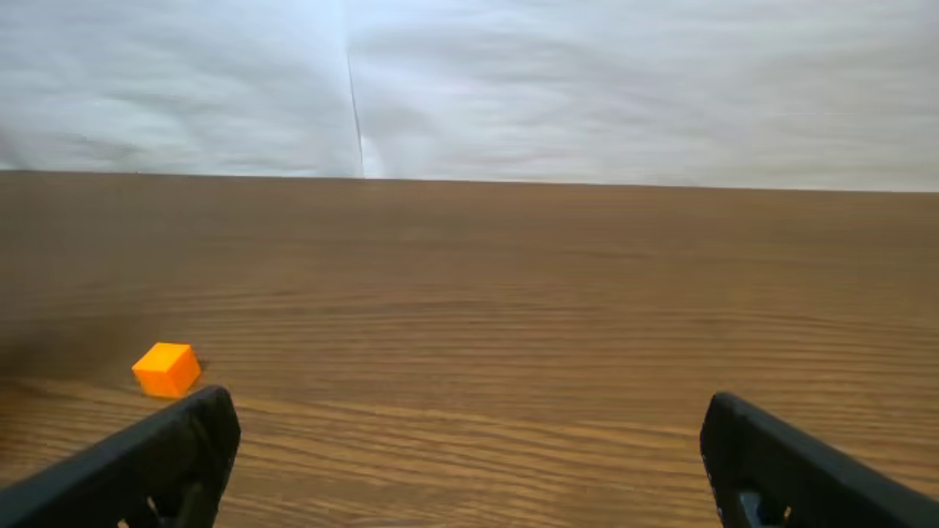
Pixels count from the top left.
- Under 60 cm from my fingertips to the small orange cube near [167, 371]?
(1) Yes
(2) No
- (1) Yes
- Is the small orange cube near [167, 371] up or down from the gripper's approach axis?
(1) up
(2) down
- (2) down
